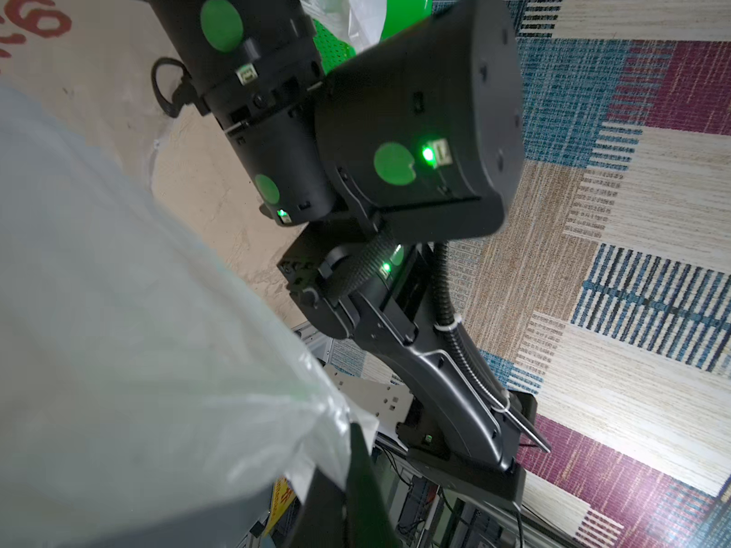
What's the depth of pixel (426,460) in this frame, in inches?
~12.5 in
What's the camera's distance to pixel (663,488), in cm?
~62.7 cm
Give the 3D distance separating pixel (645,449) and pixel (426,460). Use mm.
~587 mm
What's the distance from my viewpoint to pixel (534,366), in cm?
~69.5 cm
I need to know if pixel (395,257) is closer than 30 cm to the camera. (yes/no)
Yes
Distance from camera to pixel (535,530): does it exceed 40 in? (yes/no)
No
